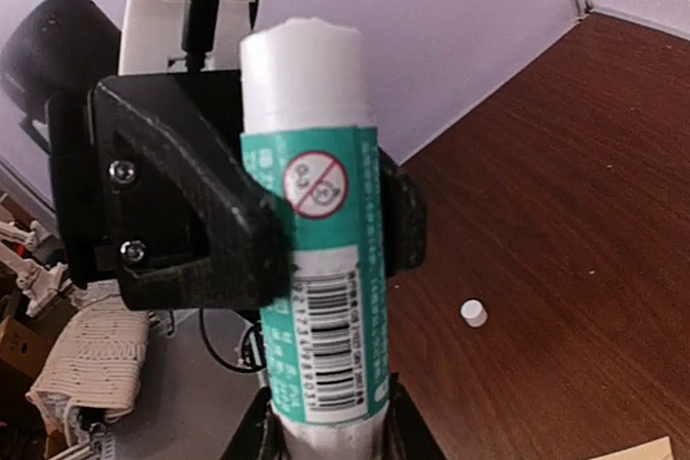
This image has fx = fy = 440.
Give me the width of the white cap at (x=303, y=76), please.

1.9 centimetres

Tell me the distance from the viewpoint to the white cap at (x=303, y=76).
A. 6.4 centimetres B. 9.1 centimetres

A

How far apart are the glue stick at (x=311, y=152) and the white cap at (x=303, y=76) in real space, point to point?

1.1 centimetres

